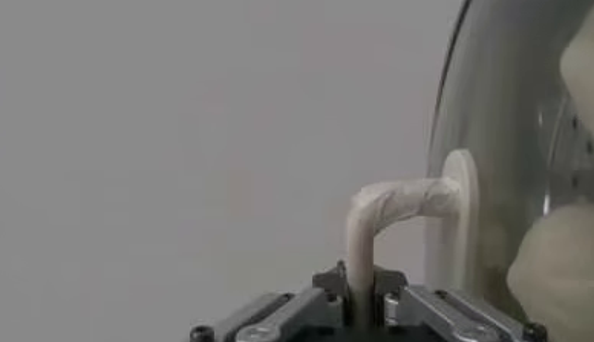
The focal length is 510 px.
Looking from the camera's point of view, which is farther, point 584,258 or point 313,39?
point 313,39

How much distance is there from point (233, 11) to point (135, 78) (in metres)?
0.107

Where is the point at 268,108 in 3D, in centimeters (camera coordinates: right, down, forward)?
(-2.5, -5.8, 46.3)

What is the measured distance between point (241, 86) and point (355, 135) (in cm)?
11.4

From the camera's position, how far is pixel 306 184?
1.519 ft

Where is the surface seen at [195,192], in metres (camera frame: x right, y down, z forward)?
(-0.090, 0.019, 0.458)

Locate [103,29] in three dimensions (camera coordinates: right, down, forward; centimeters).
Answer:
(-17.2, -12.6, 45.6)

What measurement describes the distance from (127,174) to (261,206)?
120 mm

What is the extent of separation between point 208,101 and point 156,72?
5.3 centimetres

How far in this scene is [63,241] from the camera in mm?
446

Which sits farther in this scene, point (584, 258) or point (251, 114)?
point (251, 114)

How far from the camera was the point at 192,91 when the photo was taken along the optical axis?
1.510 ft

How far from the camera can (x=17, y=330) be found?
44.1 cm

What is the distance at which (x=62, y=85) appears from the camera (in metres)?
0.450

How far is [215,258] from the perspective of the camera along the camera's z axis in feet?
1.499

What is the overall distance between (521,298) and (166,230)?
306 mm

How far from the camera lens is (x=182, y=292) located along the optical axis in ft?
1.489

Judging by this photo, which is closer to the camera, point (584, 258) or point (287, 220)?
point (584, 258)

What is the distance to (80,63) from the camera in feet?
1.483

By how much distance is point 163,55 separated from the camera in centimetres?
46.0

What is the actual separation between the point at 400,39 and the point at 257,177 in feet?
0.608
